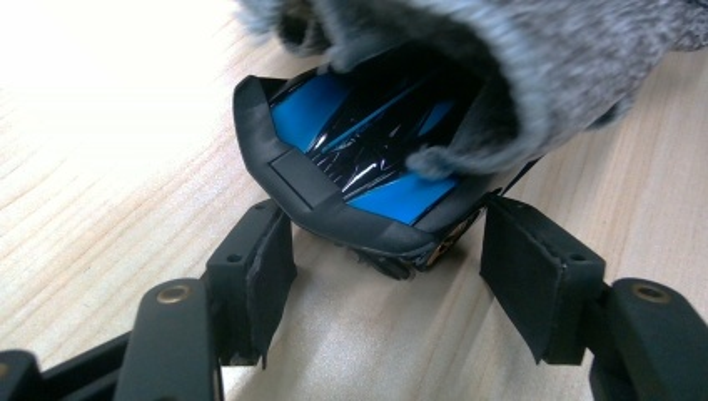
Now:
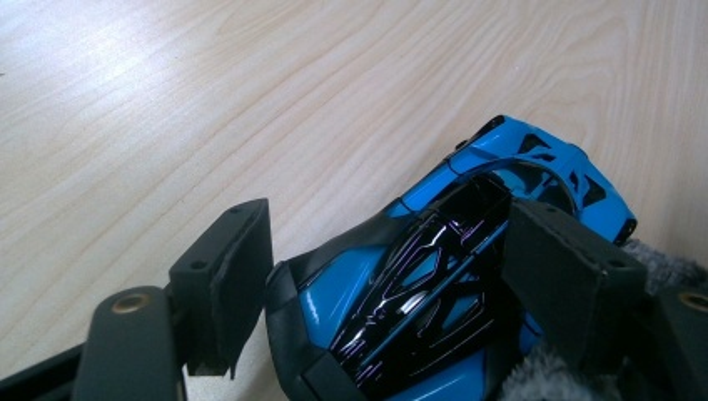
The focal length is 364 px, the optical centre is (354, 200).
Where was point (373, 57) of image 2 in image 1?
out of view
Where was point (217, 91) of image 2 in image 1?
out of view
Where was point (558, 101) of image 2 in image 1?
out of view
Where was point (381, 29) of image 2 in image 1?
out of view
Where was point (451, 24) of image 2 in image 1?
out of view
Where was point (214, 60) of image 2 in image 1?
out of view
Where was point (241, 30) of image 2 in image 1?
out of view
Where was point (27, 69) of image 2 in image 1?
out of view
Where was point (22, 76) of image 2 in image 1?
out of view
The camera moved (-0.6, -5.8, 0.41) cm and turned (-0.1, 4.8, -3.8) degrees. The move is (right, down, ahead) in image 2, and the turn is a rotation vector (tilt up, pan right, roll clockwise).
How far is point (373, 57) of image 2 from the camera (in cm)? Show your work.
Match in image 1: out of view, so can't triangulate
Estimated depth ~ 19.8 cm
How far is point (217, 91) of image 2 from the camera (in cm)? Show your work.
Match in image 1: out of view, so can't triangulate
Estimated depth ~ 17.2 cm
